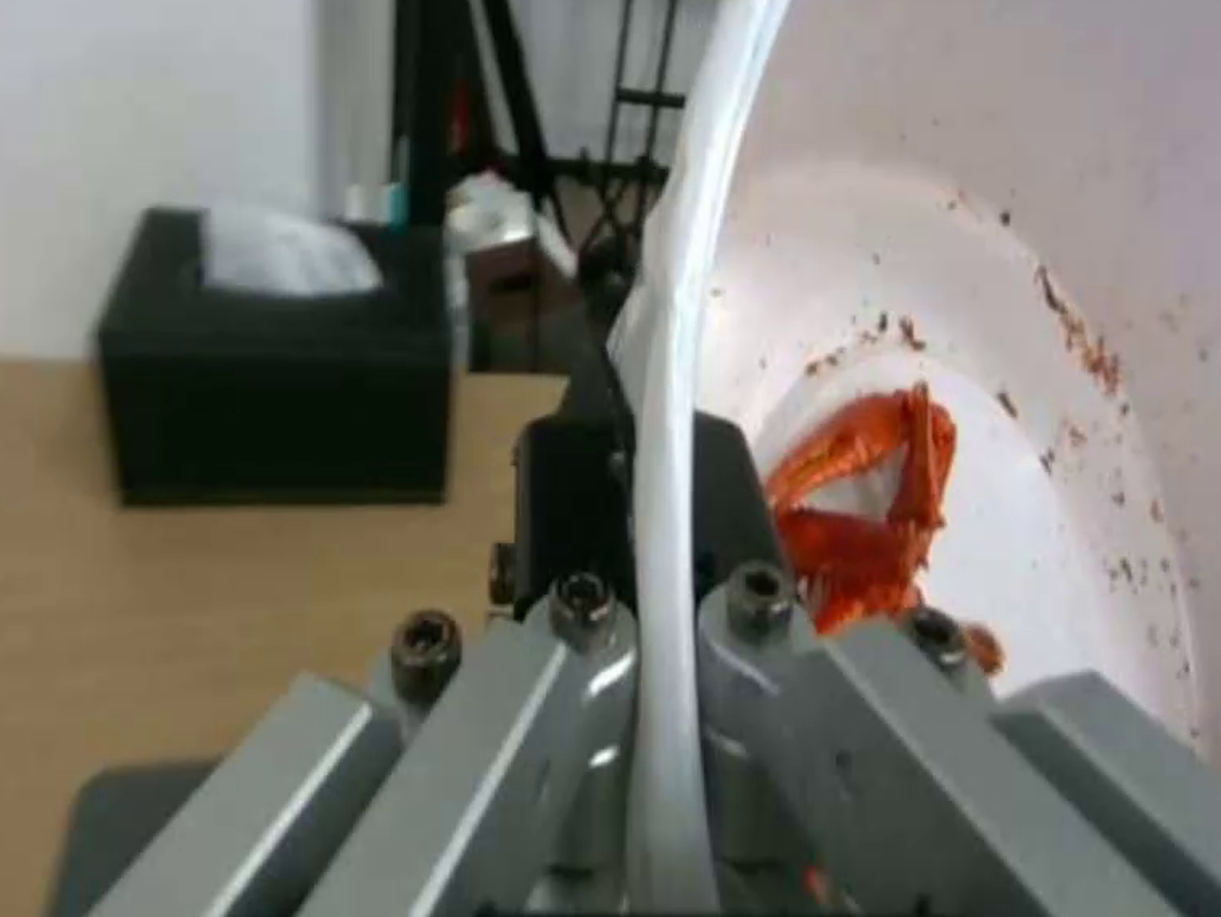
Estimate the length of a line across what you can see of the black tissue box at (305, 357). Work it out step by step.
Real size: about 19.3 cm
Opposite edges: (97, 357), (450, 357)
Size in pixels = 450 - 97 = 353 px
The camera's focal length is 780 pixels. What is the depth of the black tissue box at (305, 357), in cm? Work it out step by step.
Depth = focal length * real size / size in pixels = 780 * 19.3 / 353 = 42.6 cm
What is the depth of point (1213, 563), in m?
0.205
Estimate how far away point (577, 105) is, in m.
2.886
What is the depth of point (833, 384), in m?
0.210
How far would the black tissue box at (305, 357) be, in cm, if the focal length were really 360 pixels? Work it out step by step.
Depth = focal length * real size / size in pixels = 360 * 19.3 / 353 = 19.7 cm
